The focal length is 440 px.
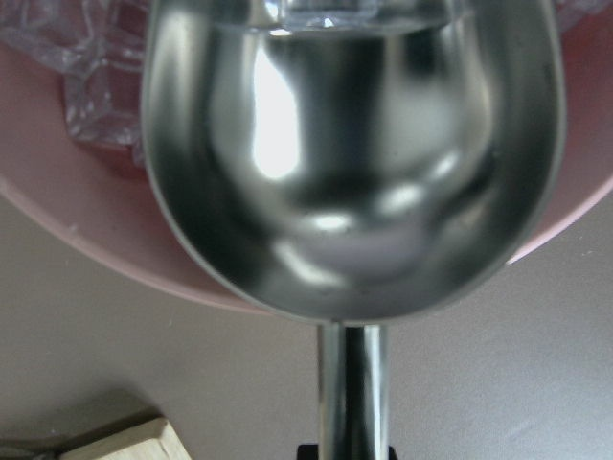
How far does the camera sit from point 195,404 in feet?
0.76

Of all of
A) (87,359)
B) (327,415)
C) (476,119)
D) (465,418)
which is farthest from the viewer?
(465,418)

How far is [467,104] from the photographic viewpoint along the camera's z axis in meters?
0.12

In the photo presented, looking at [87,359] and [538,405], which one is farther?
[538,405]

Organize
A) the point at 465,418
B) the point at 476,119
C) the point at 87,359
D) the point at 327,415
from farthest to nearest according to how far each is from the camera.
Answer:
1. the point at 465,418
2. the point at 87,359
3. the point at 476,119
4. the point at 327,415

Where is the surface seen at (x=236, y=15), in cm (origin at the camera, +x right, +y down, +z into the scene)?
(-1.9, -5.6, 11.6)

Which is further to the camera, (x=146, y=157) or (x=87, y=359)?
(x=87, y=359)

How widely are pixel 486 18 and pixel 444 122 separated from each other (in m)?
0.03

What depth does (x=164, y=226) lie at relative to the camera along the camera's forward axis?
5.09 inches

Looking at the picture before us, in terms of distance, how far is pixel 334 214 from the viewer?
0.12 metres

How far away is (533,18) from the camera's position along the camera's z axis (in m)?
0.12

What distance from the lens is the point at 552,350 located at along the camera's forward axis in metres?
0.24

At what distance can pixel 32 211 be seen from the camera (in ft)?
0.36

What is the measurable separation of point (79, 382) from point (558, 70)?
0.794 feet

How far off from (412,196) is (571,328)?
176 mm

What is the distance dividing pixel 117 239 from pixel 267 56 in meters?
0.06

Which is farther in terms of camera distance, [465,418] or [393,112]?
[465,418]

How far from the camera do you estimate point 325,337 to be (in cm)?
9.9

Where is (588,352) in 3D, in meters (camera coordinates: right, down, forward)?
(0.154, 0.068, 0.242)

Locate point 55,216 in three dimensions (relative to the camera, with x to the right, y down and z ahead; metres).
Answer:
(-0.063, -0.003, 0.111)

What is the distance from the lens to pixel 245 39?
118 millimetres

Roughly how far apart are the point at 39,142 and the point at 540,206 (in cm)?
13.5

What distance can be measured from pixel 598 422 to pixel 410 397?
0.12m
